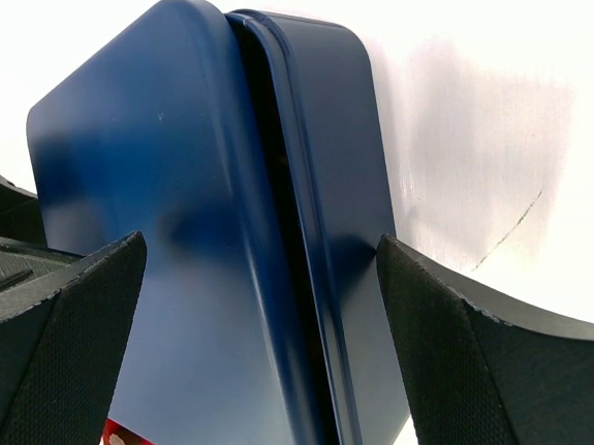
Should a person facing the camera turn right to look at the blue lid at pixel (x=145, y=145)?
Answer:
yes
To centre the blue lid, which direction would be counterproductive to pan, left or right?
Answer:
right
